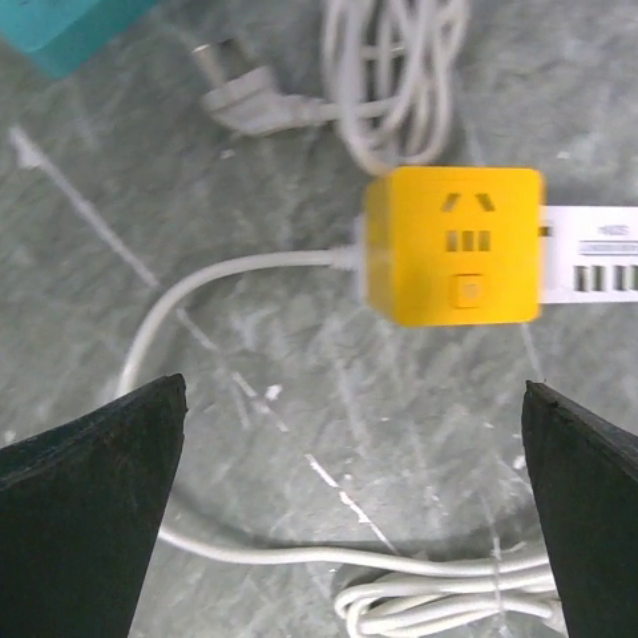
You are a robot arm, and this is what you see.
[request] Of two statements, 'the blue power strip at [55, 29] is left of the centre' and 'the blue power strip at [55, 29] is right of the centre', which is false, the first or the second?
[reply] the second
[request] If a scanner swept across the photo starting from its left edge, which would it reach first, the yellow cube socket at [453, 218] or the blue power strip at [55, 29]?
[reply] the blue power strip
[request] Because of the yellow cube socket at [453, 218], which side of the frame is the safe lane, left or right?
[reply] left
